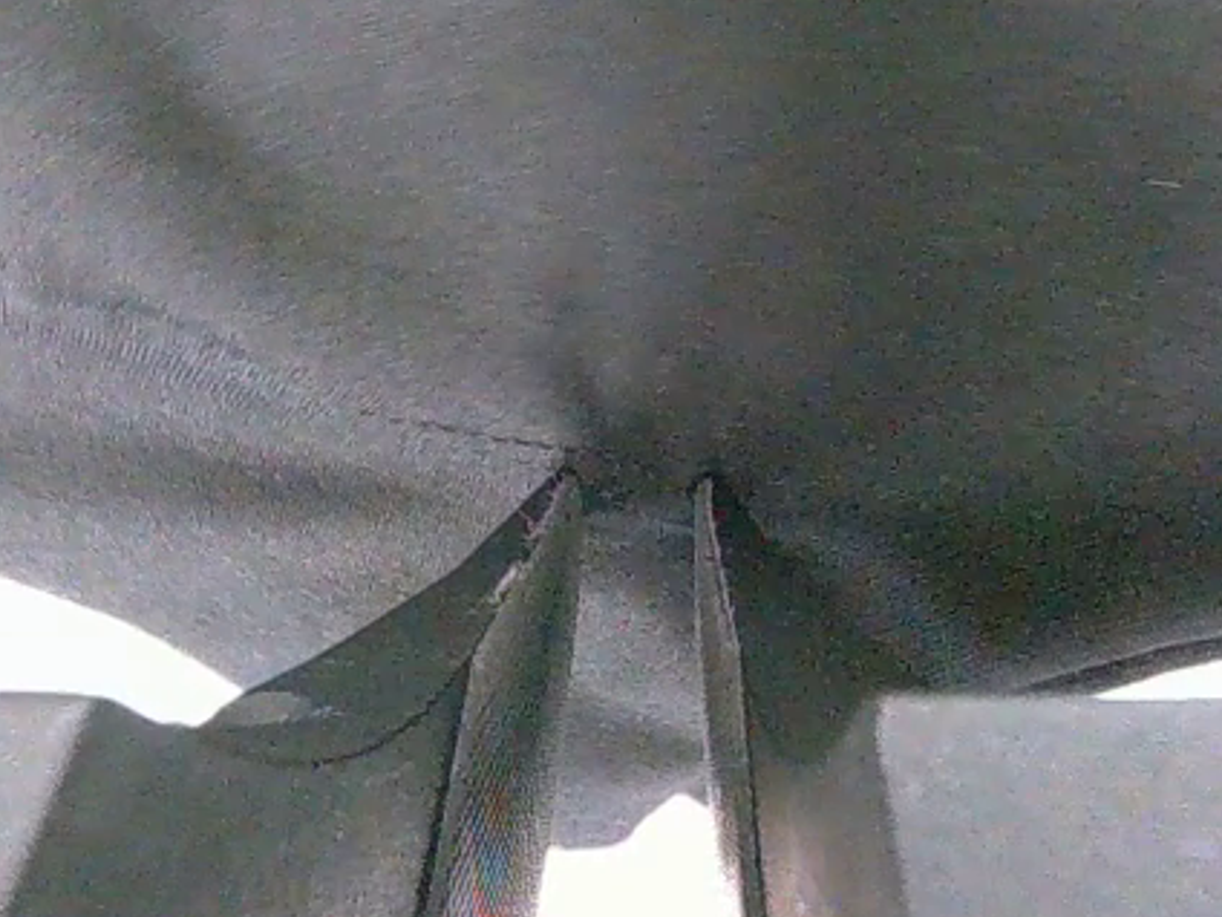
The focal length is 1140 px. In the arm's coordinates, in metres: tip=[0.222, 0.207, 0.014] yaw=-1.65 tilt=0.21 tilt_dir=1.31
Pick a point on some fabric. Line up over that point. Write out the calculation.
Fabric: pixel (315, 102)
Spot straight below the gripper: (638, 497)
Gap right in the image ≈ -0.033 m
Gap up in the image ≈ 0.056 m
Image right, in the arm's axes = (cos(yaw), sin(yaw)) = (cos(-1.65), sin(-1.65)) = (-0.079, -0.997)
Image up, in the arm's axes = (-sin(yaw), cos(yaw)) = (0.997, -0.079)
Move = gap right × image right + gap up × image up = -0.033 × (-0.079, -0.997) + 0.056 × (0.997, -0.079) = (0.058, 0.028) m
Target = tip + move = (0.222, 0.207) + (0.058, 0.028) = (0.280, 0.235) m
Length of the move = √(0.058² + 0.028²) = 0.064 m
Lined up to begin with (within 0.02 m)? 0.064 ≥ 0.02, so no
